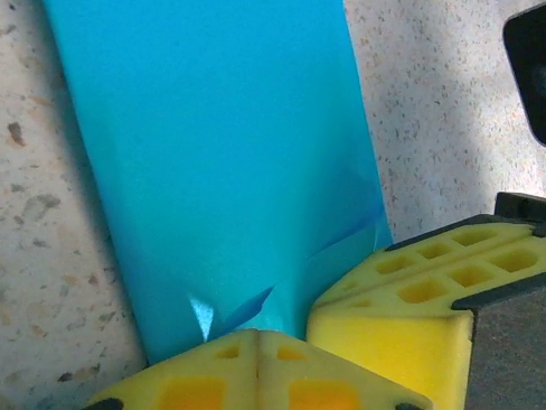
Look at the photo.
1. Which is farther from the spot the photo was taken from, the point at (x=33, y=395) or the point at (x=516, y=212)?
Probably the point at (x=516, y=212).
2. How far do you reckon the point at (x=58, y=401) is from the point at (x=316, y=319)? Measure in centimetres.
Estimated: 6.2 centimetres.
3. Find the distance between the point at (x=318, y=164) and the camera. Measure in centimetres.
Somewhere near 12.2 centimetres.
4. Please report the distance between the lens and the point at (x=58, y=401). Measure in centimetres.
7.0 centimetres.
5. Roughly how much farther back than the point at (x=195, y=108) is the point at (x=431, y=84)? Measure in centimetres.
Close to 9.5 centimetres.
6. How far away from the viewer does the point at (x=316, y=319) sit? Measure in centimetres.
Maybe 11.1 centimetres.
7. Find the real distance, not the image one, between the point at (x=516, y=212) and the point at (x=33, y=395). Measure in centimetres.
Somewhere around 15.2 centimetres.
